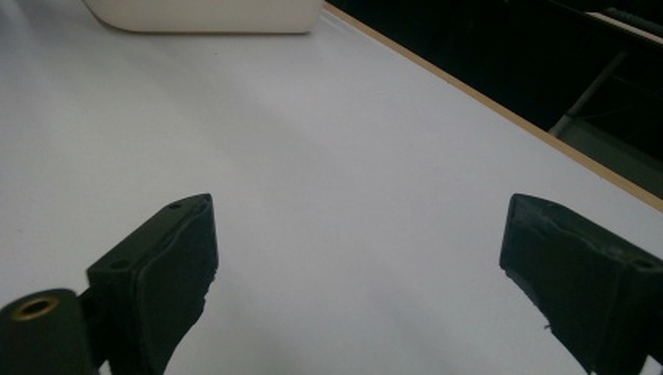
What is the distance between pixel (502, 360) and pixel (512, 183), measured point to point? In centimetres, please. roughly 17.2 cm
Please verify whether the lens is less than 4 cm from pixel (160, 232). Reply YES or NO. NO
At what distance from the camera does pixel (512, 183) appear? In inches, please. roughly 11.5 in
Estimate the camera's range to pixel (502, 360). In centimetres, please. roughly 16.4 cm
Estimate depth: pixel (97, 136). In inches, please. roughly 7.8 in
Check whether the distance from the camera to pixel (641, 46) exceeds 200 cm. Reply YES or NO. NO
